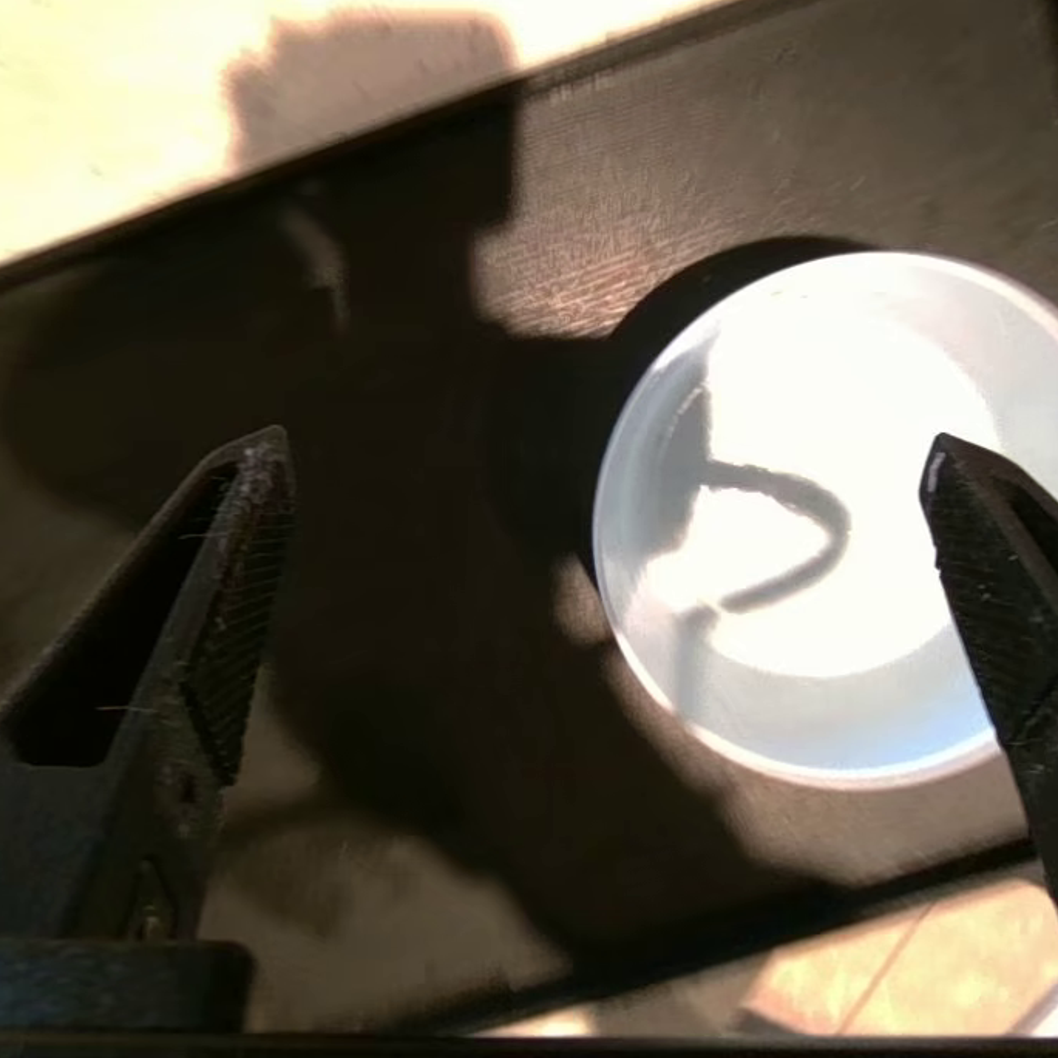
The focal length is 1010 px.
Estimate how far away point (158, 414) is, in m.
0.268
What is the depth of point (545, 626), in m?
0.278
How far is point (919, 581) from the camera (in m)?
0.261
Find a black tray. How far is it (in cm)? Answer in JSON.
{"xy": [499, 854], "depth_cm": 28.9}
